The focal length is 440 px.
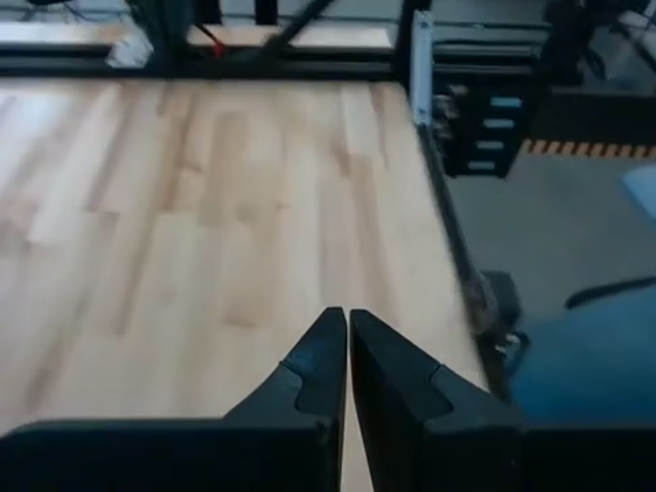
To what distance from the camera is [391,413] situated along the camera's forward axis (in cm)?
7.0

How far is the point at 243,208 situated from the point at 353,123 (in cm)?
22.2

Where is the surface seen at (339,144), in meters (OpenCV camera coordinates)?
(0.015, -0.137, 0.597)

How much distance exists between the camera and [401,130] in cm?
62.8

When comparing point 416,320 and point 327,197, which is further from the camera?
point 327,197

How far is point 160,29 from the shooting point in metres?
0.62

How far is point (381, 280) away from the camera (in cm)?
45.6

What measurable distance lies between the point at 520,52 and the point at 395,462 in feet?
2.72

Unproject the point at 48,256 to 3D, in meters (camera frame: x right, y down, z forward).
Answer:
(-0.290, 0.011, 0.443)

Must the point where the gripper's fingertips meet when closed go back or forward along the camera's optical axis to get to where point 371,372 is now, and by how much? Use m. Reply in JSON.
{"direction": "back", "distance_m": 0.029}

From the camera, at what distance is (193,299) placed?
1.388 ft

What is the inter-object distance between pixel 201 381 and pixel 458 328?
0.24 metres

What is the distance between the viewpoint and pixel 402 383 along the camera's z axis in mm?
68

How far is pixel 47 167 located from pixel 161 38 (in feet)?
0.83

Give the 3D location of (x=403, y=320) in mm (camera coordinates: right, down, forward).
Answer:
(72, 71, 427)

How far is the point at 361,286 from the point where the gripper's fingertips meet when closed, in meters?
0.34

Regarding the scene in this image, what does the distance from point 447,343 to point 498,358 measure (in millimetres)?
45

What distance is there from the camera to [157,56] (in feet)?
2.15

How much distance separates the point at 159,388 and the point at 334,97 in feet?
1.59

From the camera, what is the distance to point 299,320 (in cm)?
41.8

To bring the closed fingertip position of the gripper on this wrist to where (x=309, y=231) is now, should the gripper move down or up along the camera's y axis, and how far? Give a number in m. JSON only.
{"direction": "up", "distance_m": 0.036}

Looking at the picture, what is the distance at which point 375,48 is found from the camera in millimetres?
741

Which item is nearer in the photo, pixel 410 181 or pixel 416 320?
pixel 416 320

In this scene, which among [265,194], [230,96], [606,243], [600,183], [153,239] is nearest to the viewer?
[153,239]

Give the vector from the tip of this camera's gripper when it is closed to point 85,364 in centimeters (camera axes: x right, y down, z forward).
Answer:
(-21.6, 8.3, 26.2)

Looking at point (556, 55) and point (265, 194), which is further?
point (556, 55)

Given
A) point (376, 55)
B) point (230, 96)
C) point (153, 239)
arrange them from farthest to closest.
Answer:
point (376, 55) → point (230, 96) → point (153, 239)
